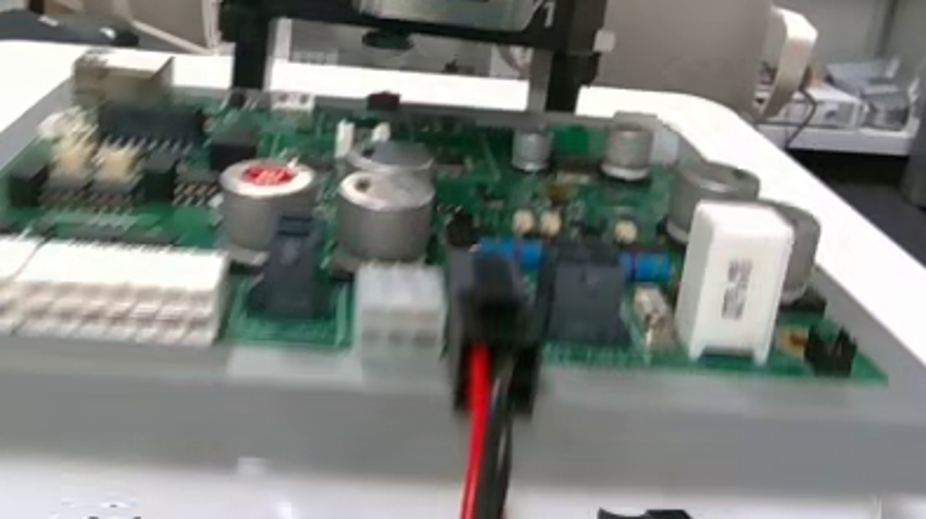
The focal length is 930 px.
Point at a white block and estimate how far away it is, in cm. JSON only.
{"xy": [734, 275], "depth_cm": 15.6}
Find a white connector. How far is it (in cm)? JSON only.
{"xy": [388, 306], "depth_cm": 15.1}
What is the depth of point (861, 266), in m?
0.556
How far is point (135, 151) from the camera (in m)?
0.219
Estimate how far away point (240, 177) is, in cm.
17.9
